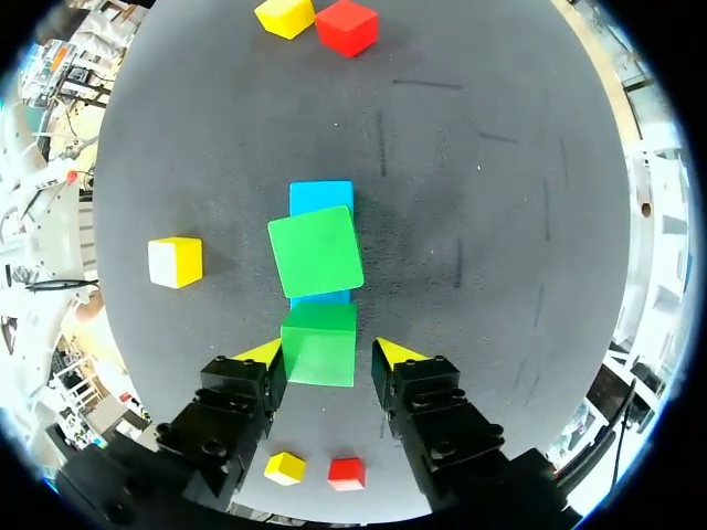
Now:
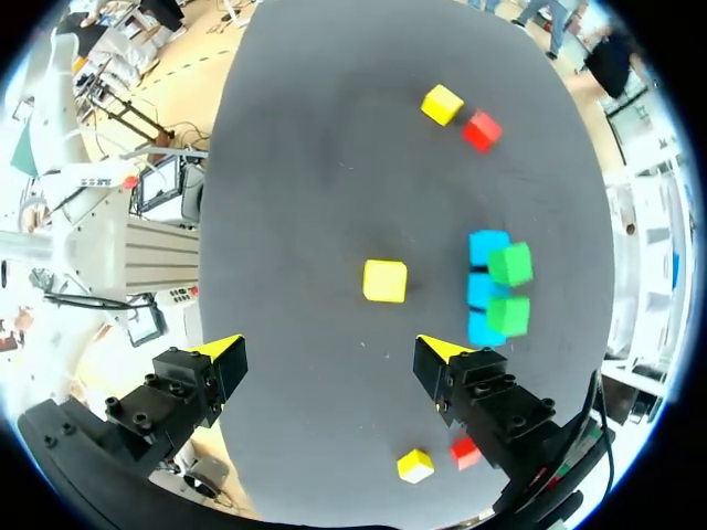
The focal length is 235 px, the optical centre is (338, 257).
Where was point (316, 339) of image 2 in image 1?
[155, 317]
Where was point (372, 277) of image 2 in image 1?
[150, 260]
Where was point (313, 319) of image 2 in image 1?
[149, 297]
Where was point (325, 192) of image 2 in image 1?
[148, 166]
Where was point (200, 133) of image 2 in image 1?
hidden
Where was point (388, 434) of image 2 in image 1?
hidden
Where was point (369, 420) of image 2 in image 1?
hidden
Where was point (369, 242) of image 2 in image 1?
[175, 214]
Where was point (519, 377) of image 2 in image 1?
hidden
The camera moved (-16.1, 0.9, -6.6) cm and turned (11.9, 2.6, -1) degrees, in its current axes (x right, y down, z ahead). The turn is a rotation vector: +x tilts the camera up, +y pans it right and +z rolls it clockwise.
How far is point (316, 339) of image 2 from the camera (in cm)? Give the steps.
Same point in image 1: (155, 317)
Lens distortion: too large to triangulate
Depth by eye ≈ 21.0 cm
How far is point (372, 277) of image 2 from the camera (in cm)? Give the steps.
Same point in image 1: (150, 260)
Lens distortion: too large to triangulate
Depth by eye ≈ 18.0 cm
